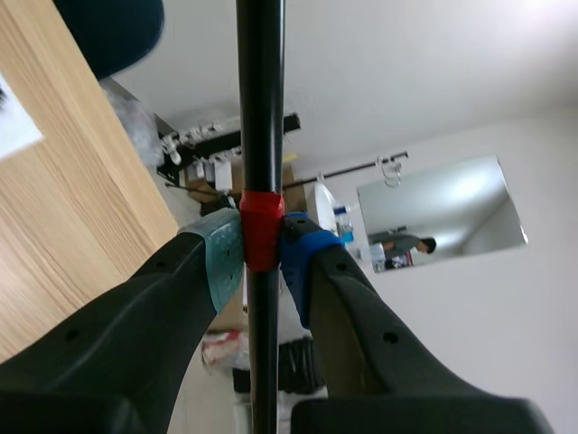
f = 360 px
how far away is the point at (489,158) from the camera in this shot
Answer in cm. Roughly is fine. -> It's roughly 237 cm from the lens.
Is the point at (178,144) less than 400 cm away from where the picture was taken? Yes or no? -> yes
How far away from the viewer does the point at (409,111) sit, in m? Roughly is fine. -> It's about 2.08 m away.
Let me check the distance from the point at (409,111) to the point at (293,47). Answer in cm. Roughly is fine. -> My estimate is 90 cm.
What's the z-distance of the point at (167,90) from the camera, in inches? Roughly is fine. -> 64 in, roughly.
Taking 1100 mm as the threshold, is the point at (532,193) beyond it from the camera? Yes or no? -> yes
